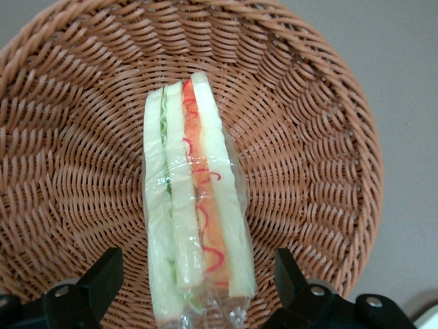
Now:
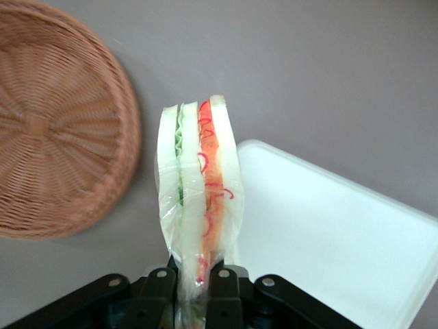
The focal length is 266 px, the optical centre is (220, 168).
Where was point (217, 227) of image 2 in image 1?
moved
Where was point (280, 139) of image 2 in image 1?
out of view
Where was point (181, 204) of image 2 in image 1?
moved
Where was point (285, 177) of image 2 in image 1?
out of view
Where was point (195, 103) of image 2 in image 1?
moved
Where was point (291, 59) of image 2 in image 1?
out of view
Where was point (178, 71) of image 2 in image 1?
[409, 173]
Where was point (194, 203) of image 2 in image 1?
moved
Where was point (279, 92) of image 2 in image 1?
out of view
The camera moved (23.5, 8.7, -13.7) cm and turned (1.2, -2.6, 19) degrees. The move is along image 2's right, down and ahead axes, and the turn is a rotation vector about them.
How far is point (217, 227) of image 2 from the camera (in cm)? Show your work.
Match in image 1: it moved, so can't triangulate
Depth by eye ~ 14.7 cm
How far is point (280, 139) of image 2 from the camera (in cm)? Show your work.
Match in image 1: out of view, so can't triangulate
Depth by eye ~ 38.8 cm
